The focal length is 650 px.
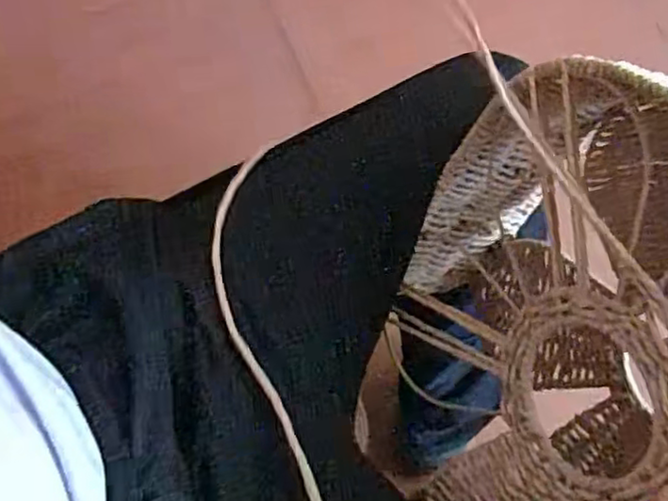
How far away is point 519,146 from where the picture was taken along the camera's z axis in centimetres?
43.4

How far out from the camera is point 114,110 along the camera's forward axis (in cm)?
116.2

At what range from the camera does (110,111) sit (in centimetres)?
116.0

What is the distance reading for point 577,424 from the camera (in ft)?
1.56

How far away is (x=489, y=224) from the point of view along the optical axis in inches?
19.44

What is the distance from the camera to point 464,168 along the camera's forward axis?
0.43 m

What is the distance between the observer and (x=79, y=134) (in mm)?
1146

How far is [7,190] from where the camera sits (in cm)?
110.5
